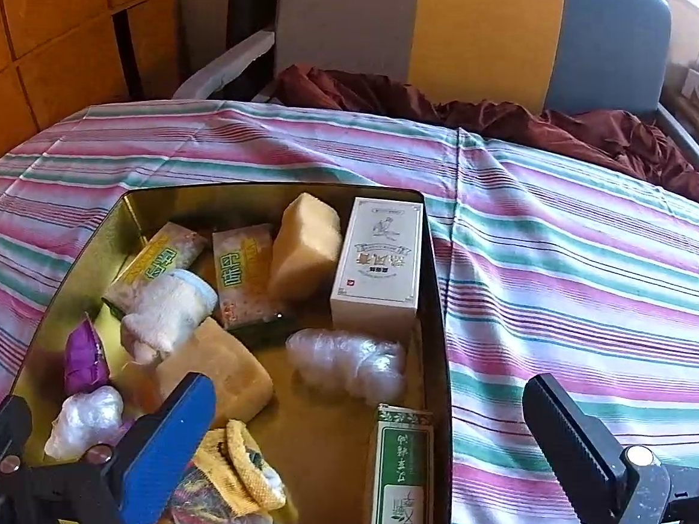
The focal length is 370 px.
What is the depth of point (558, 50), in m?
0.747
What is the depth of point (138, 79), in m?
0.903
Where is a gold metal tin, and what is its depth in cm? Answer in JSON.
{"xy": [320, 457], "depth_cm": 20.0}
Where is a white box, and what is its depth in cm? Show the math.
Position in the image: (379, 264)
Opposite edges: (339, 262), (420, 271)
Size in the image = sqrt((420 - 339)**2 + (271 - 262)**2) = 81 px
Actual size ~ 5.0 cm
Distance = focal length * actual size / size in the image = 370 * 5.0 / 81 = 22.8 cm
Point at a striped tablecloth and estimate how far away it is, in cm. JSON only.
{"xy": [610, 277], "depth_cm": 30.7}
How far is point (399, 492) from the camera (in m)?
0.152
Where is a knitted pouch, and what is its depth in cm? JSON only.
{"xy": [242, 468], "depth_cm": 14.7}
